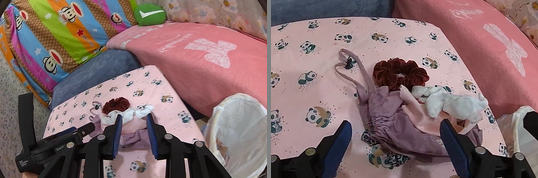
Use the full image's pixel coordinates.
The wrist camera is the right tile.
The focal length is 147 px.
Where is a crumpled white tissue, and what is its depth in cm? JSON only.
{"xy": [455, 104], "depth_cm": 14.8}
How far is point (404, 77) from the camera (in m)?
0.22
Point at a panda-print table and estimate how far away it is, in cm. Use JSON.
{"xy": [273, 117], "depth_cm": 15.0}
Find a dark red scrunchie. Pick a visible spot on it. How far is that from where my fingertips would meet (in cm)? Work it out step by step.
Where the fingertips would meet: pixel (396, 121), depth: about 13.1 cm
Dark red scrunchie: pixel (400, 72), depth: about 22.8 cm
Forward = object depth - fingertip depth = 22.8 - 13.1 = 9.7 cm
Right of the fingertips: about 0.6 cm
Down from the fingertips: about -5.1 cm
Distance = sqrt(forward^2 + right^2 + down^2) = sqrt(9.7^2 + 0.6^2 + (-5.1)^2) = 11.0 cm
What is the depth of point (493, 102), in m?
0.39
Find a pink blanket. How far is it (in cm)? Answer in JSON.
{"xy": [476, 34], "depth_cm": 36.7}
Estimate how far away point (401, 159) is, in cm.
17.1
